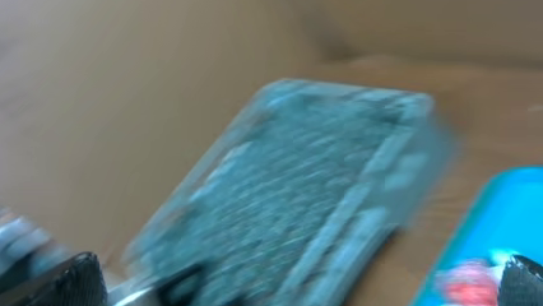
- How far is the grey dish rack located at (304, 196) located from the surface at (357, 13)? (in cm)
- 42.2 cm
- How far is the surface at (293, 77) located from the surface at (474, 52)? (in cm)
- 51.2 cm
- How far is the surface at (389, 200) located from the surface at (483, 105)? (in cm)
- 23.9 cm
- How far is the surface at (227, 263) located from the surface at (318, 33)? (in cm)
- 65.8 cm
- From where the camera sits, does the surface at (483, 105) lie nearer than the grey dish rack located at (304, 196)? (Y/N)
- Y
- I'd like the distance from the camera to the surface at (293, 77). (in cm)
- 111.1 cm
